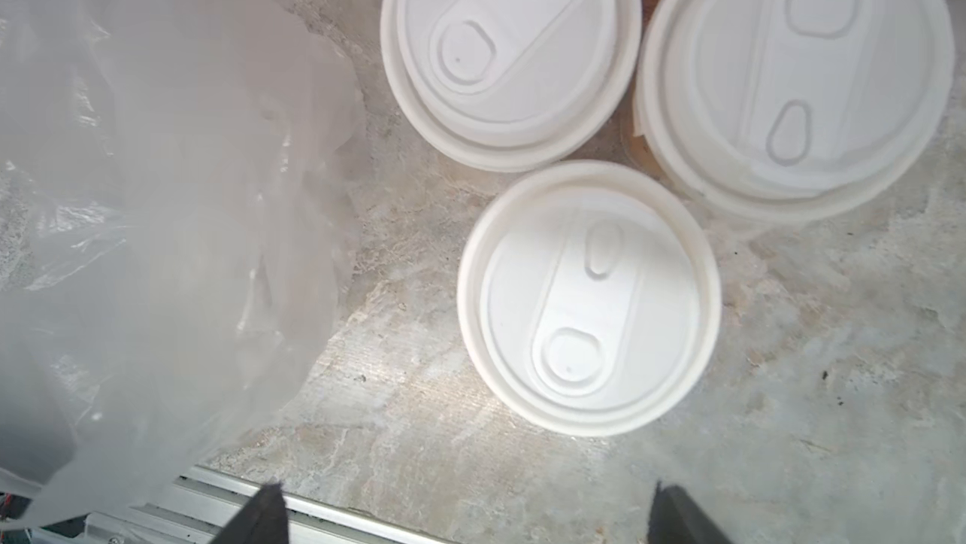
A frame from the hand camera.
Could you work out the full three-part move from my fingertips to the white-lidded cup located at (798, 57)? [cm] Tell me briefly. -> Head 9.4 centimetres to the right, 6.3 centimetres up and 9.3 centimetres forward.
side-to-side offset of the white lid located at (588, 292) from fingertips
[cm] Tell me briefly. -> Approximately 3.4 centimetres to the right.
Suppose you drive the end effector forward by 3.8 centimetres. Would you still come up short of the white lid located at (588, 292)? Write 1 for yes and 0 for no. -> 1
